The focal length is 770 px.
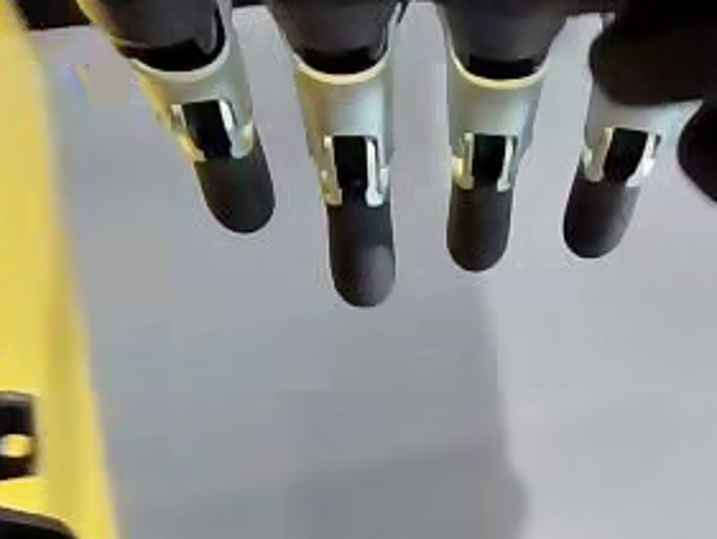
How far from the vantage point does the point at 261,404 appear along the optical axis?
2.200ft

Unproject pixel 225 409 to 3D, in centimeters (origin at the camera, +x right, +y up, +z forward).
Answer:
(-10.8, -11.9, 67.1)

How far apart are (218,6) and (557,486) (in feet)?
1.927

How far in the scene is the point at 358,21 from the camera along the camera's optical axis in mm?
118

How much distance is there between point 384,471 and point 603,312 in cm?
24.4

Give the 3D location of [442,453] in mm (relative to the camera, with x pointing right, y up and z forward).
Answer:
(70, -157, 649)

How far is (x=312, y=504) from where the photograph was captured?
25.24 inches

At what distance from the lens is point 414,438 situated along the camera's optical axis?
2.146 feet

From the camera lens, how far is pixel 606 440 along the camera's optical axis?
2.114 ft

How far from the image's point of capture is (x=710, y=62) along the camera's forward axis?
0.072 metres

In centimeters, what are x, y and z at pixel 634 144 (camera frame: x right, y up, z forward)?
(6.8, 3.1, 18.8)

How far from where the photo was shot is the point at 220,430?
26.20 inches

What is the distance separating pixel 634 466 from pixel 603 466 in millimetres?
28

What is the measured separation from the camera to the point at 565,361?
2.198ft

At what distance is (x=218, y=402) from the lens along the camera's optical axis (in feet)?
2.209
